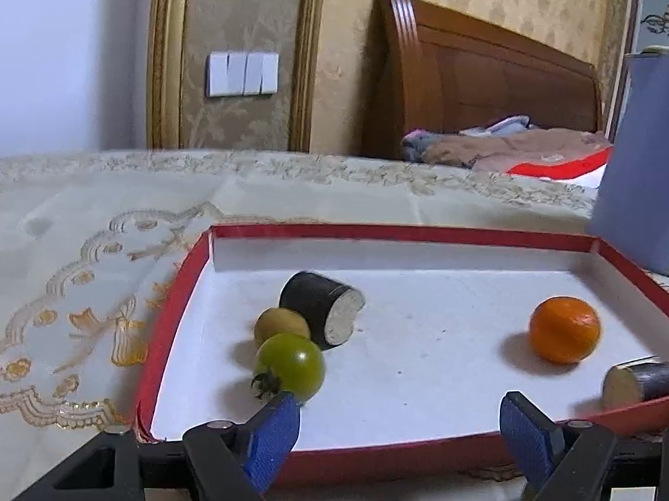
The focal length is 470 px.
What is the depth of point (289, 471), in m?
0.159
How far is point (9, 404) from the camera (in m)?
0.171
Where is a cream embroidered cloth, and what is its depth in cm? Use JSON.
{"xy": [61, 271], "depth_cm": 28.6}
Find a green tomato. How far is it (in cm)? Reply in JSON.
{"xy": [291, 366], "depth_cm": 20.0}
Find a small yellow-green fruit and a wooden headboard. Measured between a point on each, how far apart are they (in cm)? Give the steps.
Small yellow-green fruit: at (280, 323), depth ≈ 23.2 cm
Wooden headboard: at (467, 66), depth ≈ 139.7 cm
Gap in the image plane ≈ 79.4 cm
Depth gap = 139.7 - 23.2 = 116.5 cm
Straight-line distance = sqrt(gap in the image plane^2 + depth gap^2) = sqrt(79.4^2 + 116.5^2) = 141.0 cm
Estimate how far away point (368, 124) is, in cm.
127.4
